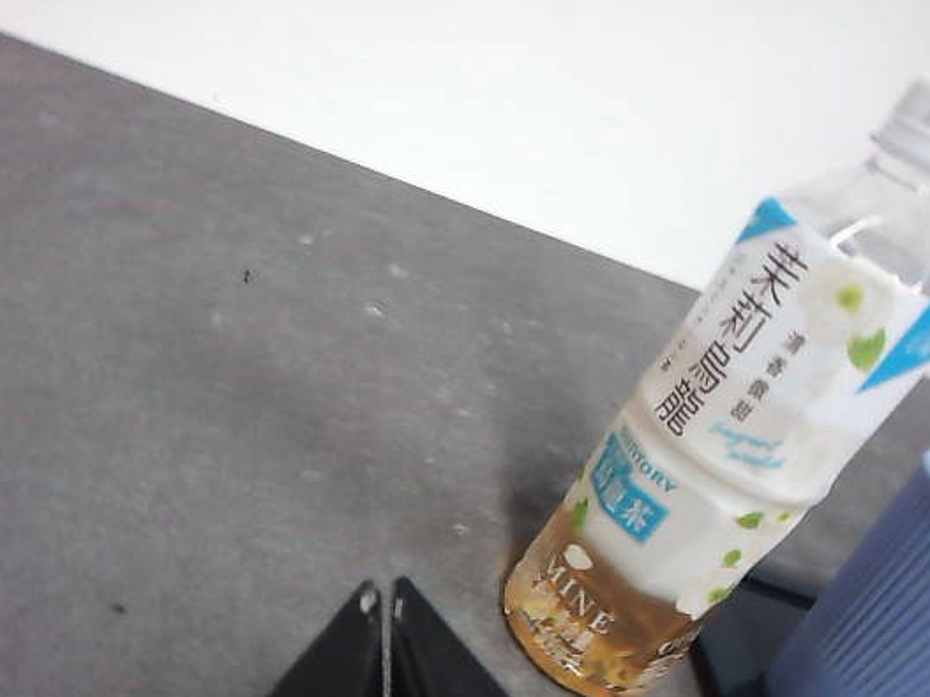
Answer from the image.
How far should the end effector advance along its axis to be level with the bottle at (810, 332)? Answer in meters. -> Moving straight along its axis, the tool tip reaches the level of the bottle at (810, 332) after 0.096 meters.
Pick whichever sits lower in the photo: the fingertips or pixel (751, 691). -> Pixel (751, 691) is lower in the photo.
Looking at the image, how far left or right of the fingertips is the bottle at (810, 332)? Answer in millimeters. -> For the fingers to line up with the bottle at (810, 332), the hand should shift 108 millimeters to the right.
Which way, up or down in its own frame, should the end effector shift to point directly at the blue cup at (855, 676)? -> In the tool frame, the vertical direction toward the blue cup at (855, 676) is down.
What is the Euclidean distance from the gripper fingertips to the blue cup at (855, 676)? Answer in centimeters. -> The separation between the fingertips and the blue cup at (855, 676) measures 23.3 centimeters.
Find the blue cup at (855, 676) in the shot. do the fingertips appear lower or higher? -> The fingertips are higher in the shot.
